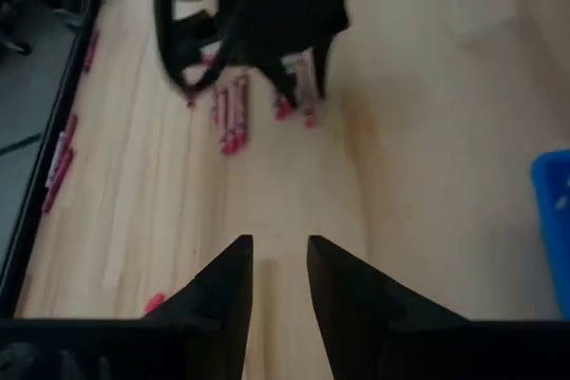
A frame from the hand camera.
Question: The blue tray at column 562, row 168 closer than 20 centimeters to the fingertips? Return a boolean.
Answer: True

